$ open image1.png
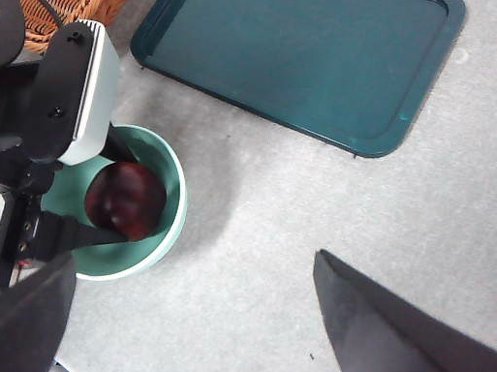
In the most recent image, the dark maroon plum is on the left.
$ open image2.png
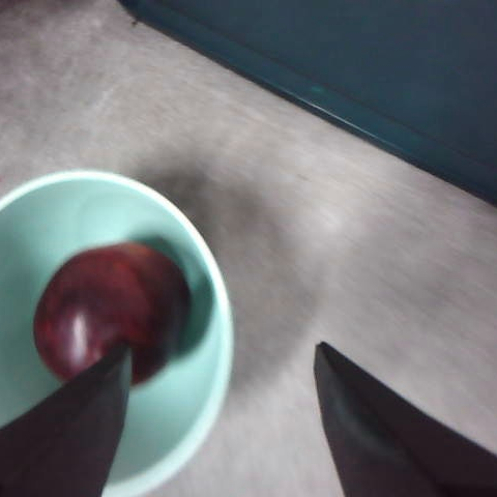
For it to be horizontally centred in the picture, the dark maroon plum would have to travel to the right.
